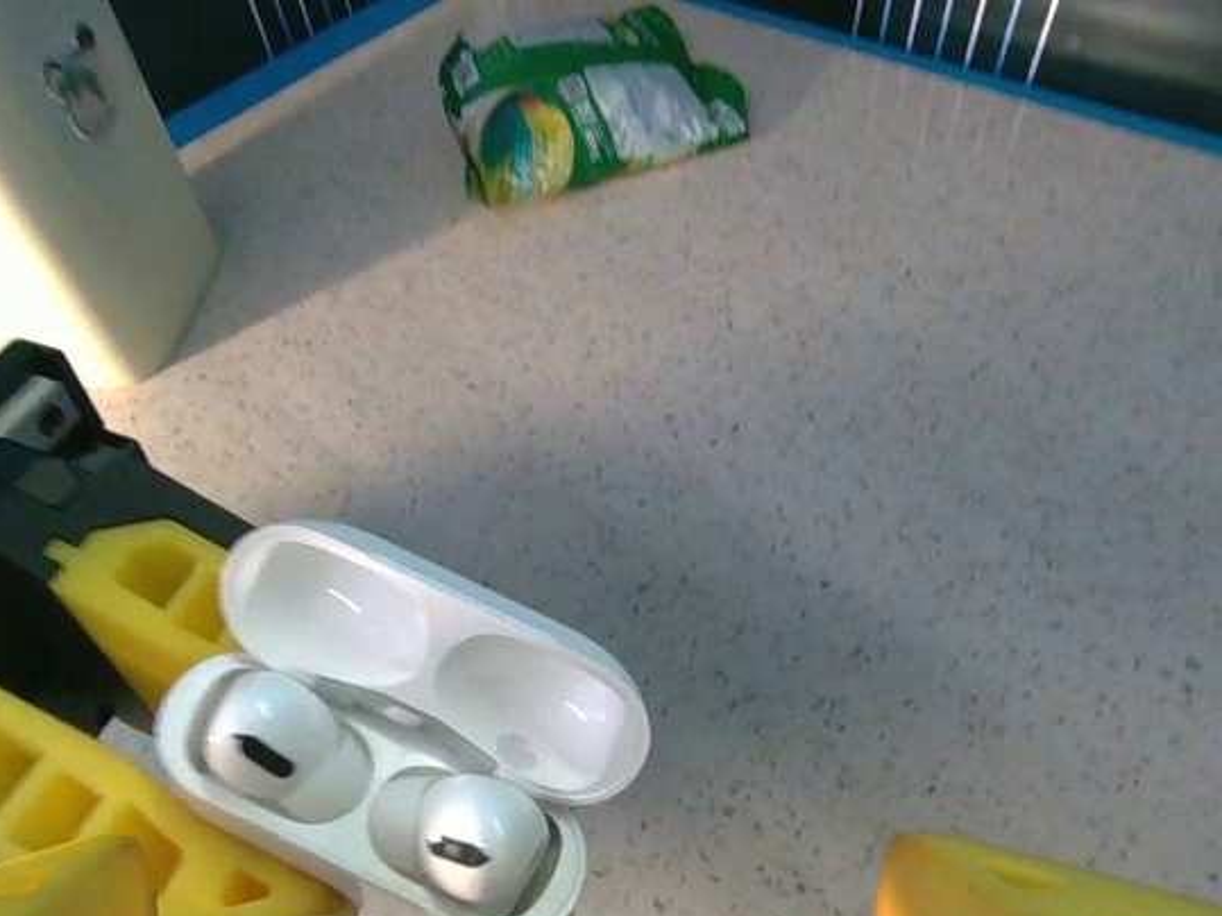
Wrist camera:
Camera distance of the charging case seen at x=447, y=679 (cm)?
about 11.6 centimeters
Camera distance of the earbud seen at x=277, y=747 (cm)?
about 10.9 centimeters
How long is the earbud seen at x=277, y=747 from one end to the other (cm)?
about 2.2 centimeters
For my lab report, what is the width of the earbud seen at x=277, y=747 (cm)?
about 1.4 centimeters
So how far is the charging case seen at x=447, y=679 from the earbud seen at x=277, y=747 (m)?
about 0.023 meters
